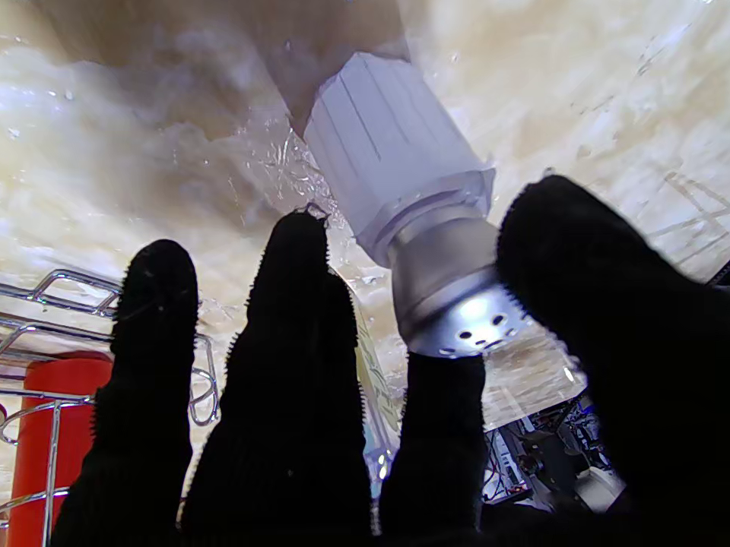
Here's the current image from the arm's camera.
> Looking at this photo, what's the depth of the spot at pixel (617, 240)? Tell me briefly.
Around 6.7 centimeters.
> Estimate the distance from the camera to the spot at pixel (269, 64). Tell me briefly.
Roughly 12.7 centimeters.
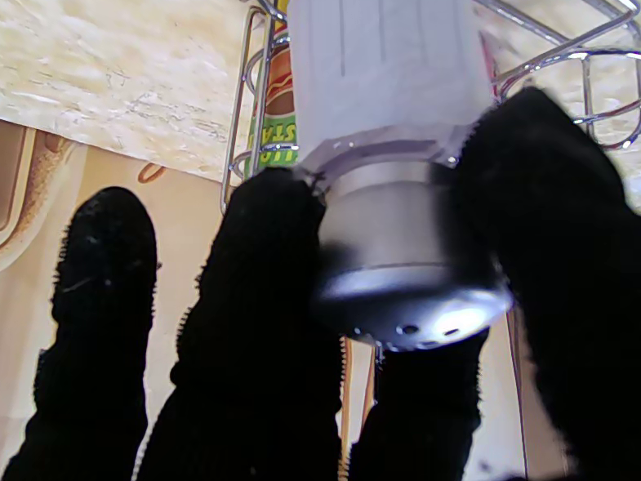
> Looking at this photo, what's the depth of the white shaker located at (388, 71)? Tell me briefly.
Around 9.4 centimeters.
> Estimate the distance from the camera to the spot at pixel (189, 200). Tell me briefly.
Roughly 41.7 centimeters.
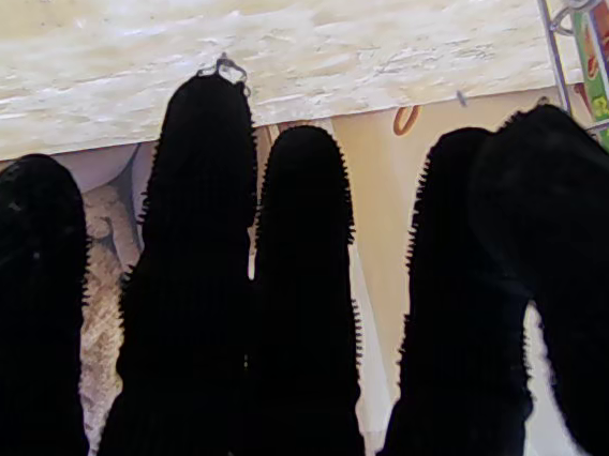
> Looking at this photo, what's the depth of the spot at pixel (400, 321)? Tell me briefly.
Around 40.5 centimeters.
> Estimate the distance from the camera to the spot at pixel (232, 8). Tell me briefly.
Roughly 21.5 centimeters.
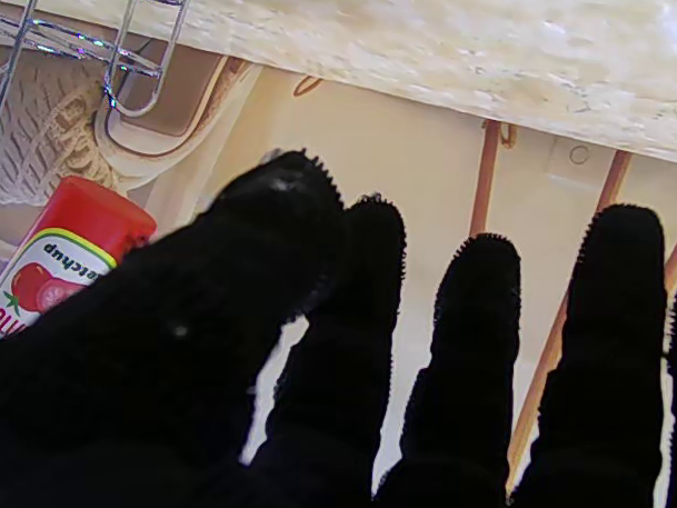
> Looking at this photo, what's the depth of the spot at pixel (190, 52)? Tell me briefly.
Around 60.2 centimeters.
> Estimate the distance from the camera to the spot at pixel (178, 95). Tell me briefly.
Roughly 59.6 centimeters.
